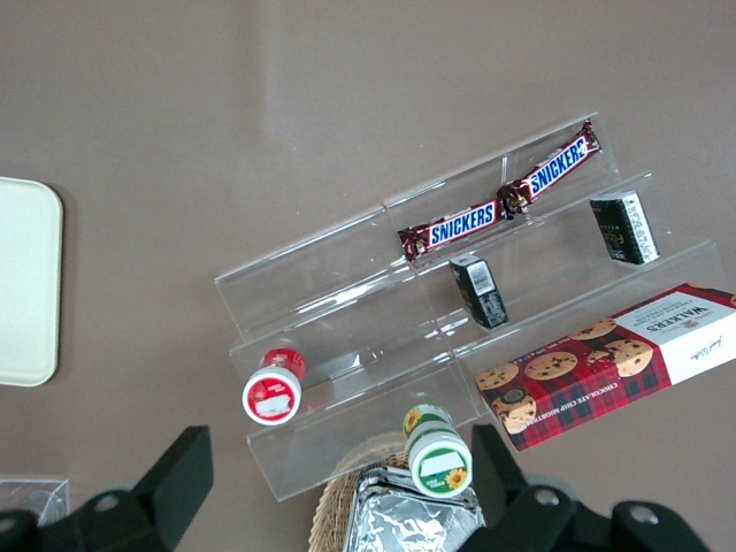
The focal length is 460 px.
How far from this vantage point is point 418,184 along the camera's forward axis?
57.4cm

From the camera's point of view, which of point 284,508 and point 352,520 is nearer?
point 352,520

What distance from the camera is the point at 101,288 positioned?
22.35 inches

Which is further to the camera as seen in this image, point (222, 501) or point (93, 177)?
point (222, 501)

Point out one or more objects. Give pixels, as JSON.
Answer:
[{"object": "pale tray", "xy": [25, 282]}]

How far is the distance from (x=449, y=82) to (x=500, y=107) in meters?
0.072

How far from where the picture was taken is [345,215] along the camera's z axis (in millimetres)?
573

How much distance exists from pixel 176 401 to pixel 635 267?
56.6cm

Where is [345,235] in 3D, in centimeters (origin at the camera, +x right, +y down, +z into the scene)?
(-3.7, -4.7, 57.4)

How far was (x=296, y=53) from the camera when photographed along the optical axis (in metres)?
0.546

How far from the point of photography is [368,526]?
1.744ft

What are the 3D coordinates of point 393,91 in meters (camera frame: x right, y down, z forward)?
(0.023, -0.221, 0.557)

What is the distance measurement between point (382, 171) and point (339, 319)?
195 mm

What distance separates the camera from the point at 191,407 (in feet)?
1.950

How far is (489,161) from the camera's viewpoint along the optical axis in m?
0.575

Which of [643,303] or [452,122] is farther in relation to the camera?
[452,122]

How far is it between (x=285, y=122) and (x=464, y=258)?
271mm

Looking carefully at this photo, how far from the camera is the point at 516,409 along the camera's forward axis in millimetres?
372
